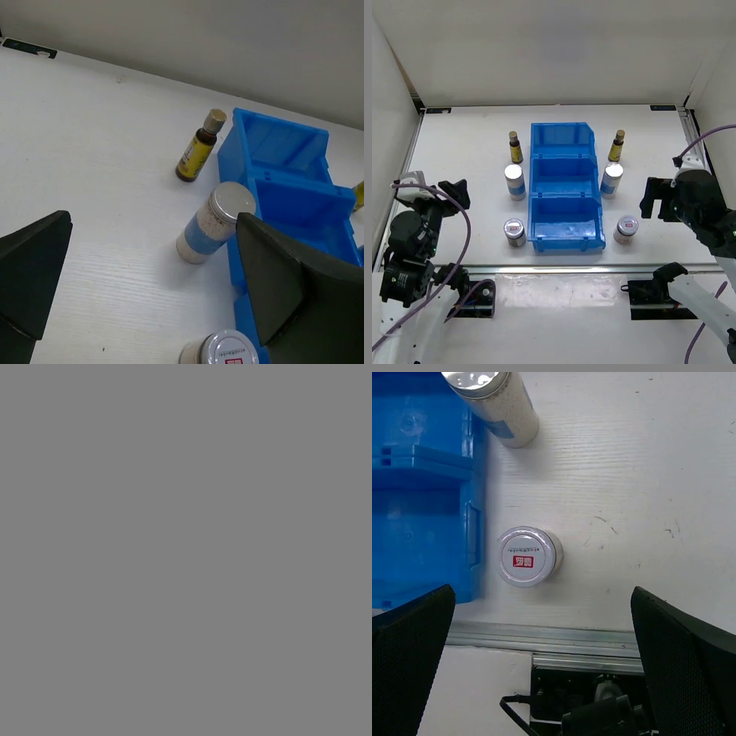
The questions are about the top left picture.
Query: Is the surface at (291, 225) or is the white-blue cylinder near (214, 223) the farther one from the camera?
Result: surface at (291, 225)
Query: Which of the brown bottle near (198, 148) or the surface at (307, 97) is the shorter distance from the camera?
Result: brown bottle near (198, 148)
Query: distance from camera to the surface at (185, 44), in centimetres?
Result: 68.7
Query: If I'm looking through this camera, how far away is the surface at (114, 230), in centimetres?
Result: 45.6
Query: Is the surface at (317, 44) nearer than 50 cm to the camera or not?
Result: Nope.
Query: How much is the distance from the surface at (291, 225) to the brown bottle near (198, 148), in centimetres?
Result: 24.1
